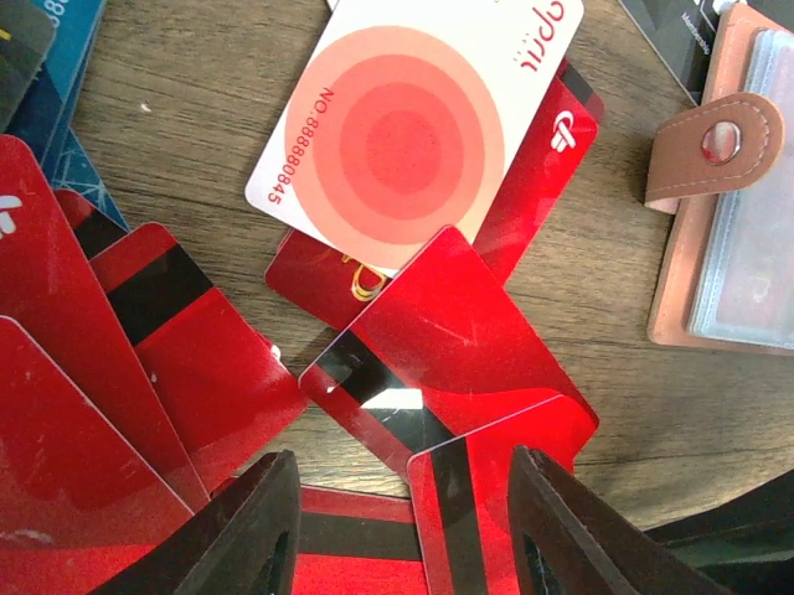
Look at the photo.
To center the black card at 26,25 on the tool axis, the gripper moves 0.062 m to the left and 0.079 m up.
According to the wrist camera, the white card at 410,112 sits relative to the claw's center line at 0.064 m up.
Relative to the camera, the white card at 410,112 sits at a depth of 0.111 m.
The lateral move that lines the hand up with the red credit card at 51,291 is 0.062 m to the left.
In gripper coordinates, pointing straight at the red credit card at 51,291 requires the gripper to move up.
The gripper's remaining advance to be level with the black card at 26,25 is 0.019 m.
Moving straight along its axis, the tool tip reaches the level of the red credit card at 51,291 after 0.006 m.
